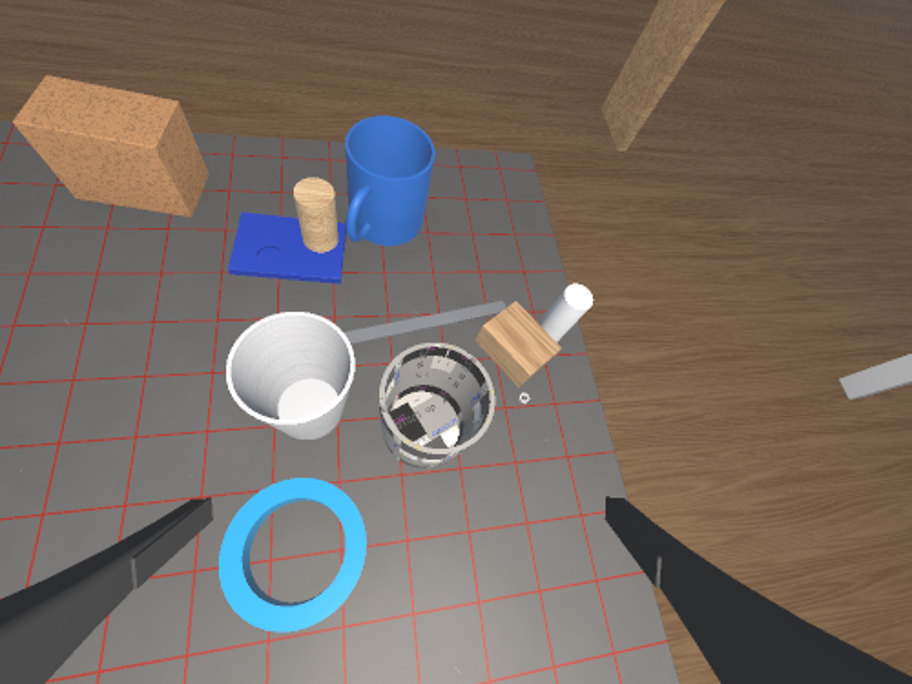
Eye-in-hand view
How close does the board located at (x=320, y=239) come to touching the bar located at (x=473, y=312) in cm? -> 6 cm.
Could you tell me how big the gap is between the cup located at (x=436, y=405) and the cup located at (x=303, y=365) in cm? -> 2 cm.
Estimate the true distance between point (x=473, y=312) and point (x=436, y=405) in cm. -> 12 cm.
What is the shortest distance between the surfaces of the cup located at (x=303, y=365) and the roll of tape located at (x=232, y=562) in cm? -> 3 cm.
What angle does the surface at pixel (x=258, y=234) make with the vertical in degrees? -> 90 deg.
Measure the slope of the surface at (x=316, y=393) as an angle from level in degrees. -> 0 deg.
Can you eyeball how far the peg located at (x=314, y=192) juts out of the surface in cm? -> 7 cm.
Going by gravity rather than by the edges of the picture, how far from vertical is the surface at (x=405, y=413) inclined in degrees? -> 89 deg.
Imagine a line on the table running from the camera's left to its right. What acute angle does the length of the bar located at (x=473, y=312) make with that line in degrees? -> 19 deg.
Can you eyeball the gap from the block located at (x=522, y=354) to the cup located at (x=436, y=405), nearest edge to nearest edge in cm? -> 7 cm.
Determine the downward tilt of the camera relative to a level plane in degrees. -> 62 deg.
